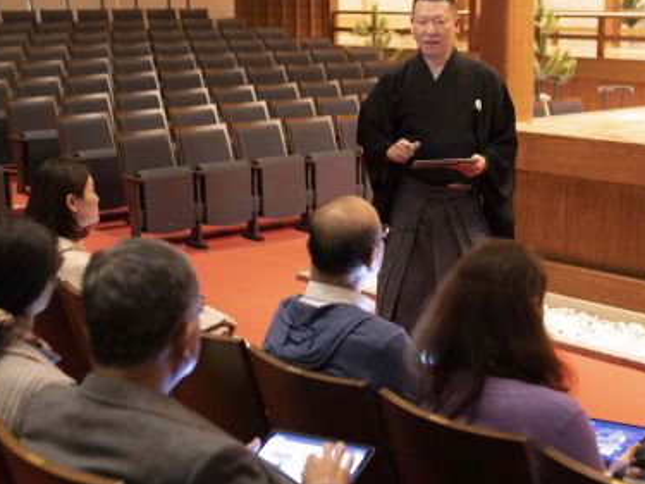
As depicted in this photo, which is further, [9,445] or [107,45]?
[107,45]

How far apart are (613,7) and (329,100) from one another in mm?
7416

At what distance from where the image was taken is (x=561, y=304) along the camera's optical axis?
5739 mm

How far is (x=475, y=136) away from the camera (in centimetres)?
429

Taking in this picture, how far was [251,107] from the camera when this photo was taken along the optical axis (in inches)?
325

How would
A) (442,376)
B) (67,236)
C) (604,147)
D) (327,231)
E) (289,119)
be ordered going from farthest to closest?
(289,119), (604,147), (67,236), (327,231), (442,376)

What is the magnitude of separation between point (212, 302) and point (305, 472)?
395 centimetres

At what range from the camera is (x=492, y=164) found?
425cm

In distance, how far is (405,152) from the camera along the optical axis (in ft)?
13.5

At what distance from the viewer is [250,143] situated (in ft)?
24.8

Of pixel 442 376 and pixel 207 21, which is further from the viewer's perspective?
pixel 207 21

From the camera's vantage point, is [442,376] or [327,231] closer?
[442,376]

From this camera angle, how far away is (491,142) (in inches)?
169

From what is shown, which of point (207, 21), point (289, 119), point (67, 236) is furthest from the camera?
point (207, 21)

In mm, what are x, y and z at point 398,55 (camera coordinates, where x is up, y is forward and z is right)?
(2071, 14238, 846)

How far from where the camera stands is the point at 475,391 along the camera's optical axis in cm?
224

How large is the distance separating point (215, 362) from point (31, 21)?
11772 millimetres

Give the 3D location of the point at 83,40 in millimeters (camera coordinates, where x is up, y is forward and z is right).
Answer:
(1887, 12148, -2240)

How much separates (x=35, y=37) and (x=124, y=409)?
36.1ft

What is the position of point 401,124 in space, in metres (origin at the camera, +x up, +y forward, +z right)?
(0.40, 4.32, 0.27)

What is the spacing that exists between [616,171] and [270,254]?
2250 millimetres

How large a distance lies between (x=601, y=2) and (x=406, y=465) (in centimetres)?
1437

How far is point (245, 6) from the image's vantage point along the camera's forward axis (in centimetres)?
1797
